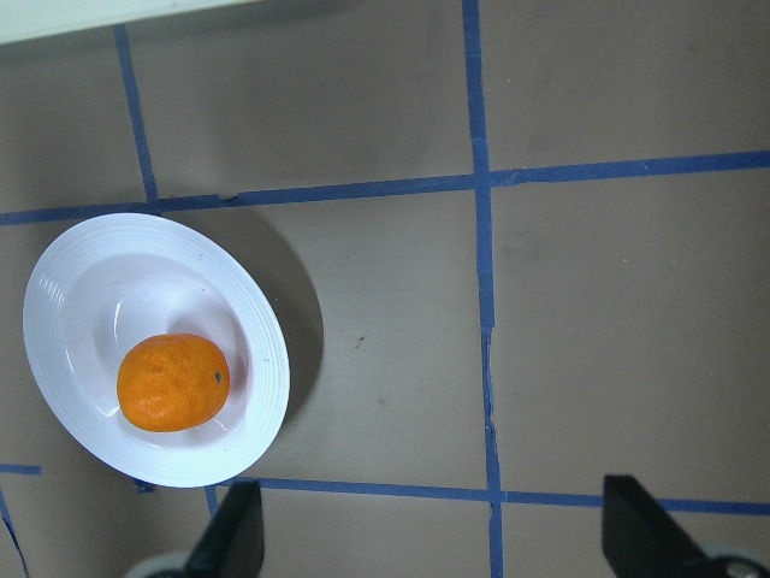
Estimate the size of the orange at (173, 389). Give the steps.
Actual size ≈ 6.8 cm
Endpoints: (173, 334), (173, 430)
Size in the image = 430 - 334 = 96 px
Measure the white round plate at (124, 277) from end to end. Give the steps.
Actual size ≈ 21.9 cm
Endpoints: (51, 245), (260, 454)
Size in the image = sqrt((260 - 51)^2 + (454 - 245)^2) = 296 px
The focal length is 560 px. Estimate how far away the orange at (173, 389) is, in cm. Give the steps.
Distance from the camera = focal length * actual size / size in the image = 560 * 6.8 / 96 = 39.7 cm
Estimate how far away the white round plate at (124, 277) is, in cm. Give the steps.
Distance from the camera = focal length * actual size / size in the image = 560 * 21.9 / 296 = 41.4 cm
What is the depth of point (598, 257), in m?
0.362
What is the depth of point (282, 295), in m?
0.418
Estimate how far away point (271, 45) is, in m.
0.368
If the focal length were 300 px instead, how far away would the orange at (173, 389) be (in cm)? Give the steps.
Distance from the camera = focal length * actual size / size in the image = 300 * 6.8 / 96 = 21.2 cm
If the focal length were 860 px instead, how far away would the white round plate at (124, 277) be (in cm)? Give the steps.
Distance from the camera = focal length * actual size / size in the image = 860 * 21.9 / 296 = 63.6 cm
